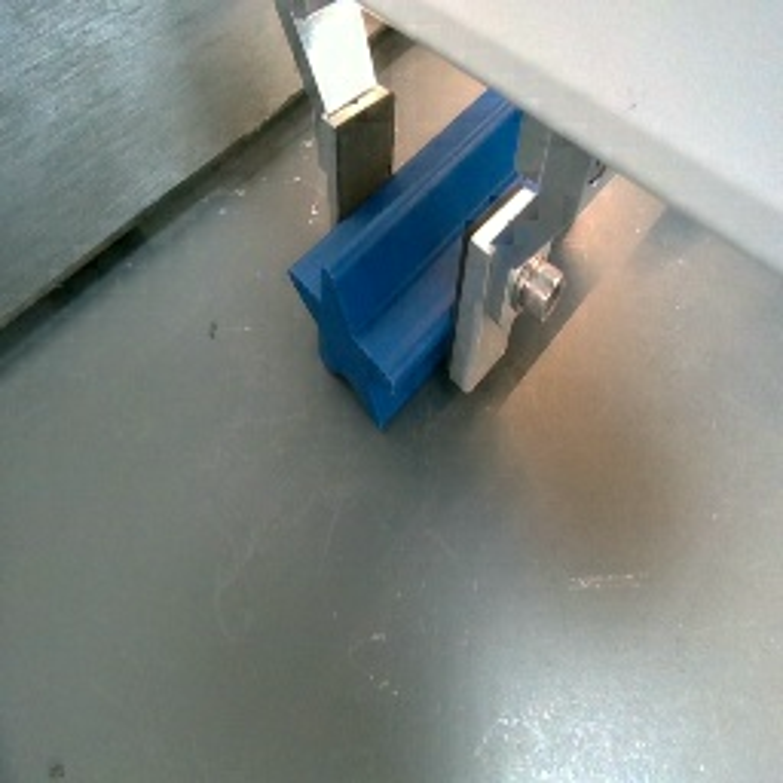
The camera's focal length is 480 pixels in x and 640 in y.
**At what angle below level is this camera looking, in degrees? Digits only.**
56

